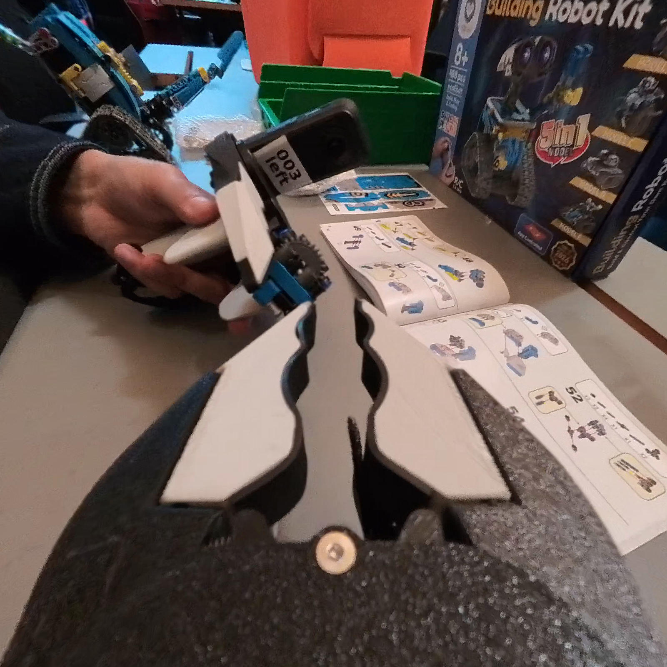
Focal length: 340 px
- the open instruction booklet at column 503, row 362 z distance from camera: 0.25 m
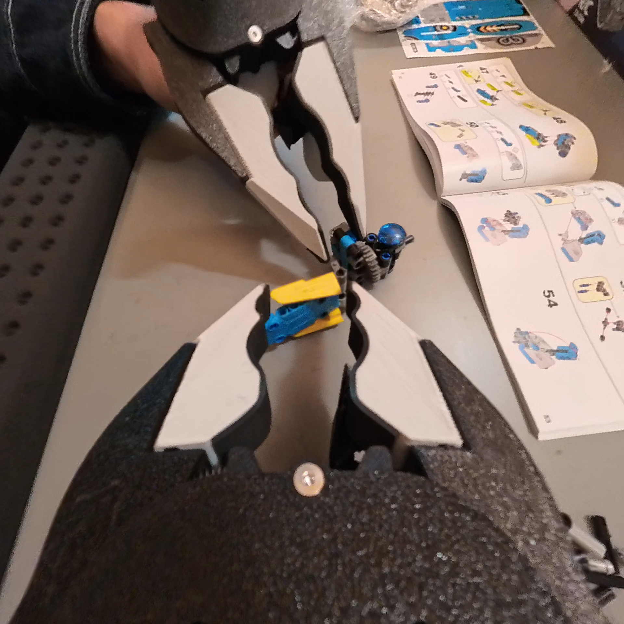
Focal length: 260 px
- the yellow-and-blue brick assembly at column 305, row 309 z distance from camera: 0.15 m
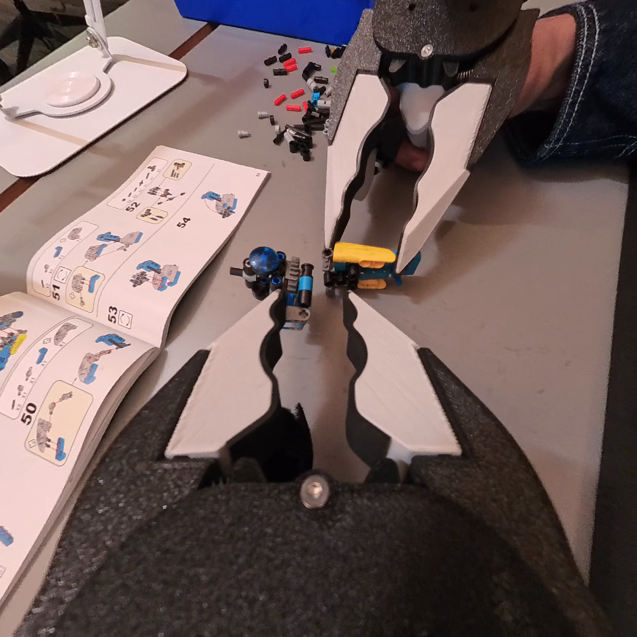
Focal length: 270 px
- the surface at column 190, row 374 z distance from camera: 0.08 m
